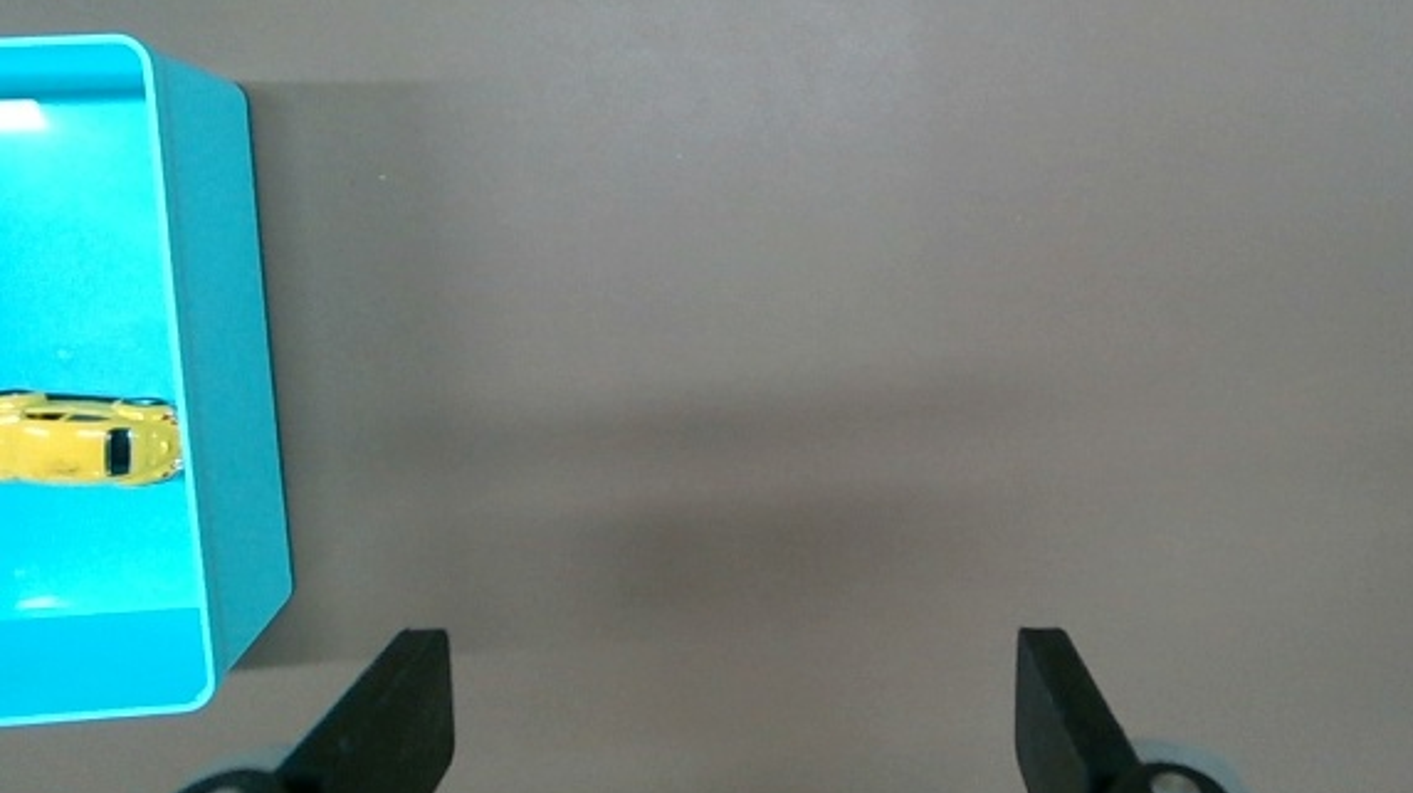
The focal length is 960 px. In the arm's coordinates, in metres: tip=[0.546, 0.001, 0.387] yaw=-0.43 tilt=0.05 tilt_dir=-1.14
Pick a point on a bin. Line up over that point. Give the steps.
Bin: at (223, 396)
Going straight down, the gripper lands at: (752, 305)
Gap right in the image ≈ -0.270 m
Gap up in the image ≈ -0.030 m
Image right, in the arm's axes = (cos(yaw), sin(yaw)) = (cos(-0.43), sin(-0.43)) = (0.909, -0.417)
Image up, in the arm's axes = (-sin(yaw), cos(yaw)) = (0.417, 0.909)
Move = gap right × image right + gap up × image up = -0.270 × (0.909, -0.417) + (-0.030) × (0.417, 0.909) = (-0.258, 0.085) m
Target = tip + move = (0.546, 0.001) + (-0.258, 0.085) = (0.288, 0.086) m
Distance to move = √((-0.258)² + 0.085²) = 0.272 m
Already lined up (within 0.02 m)? 0.272 ≥ 0.02, so no
